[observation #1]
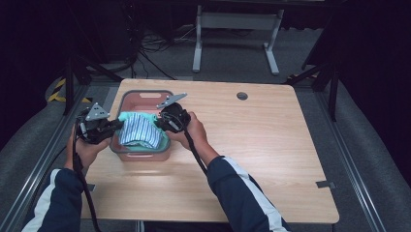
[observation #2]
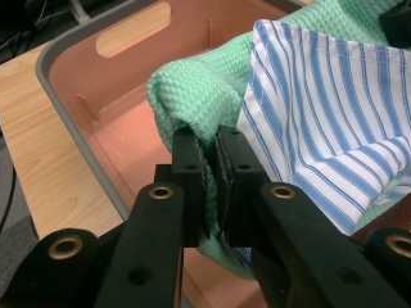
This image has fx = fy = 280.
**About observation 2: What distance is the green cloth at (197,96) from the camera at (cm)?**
Roughly 10.6 cm.

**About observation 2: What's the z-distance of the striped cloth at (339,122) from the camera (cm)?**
Around 13.2 cm.

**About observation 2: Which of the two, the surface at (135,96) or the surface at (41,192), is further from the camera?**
The surface at (135,96) lies farther out.

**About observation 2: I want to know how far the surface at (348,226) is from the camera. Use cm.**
That's 10.6 cm.

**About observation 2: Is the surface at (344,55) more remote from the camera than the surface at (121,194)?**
Nope

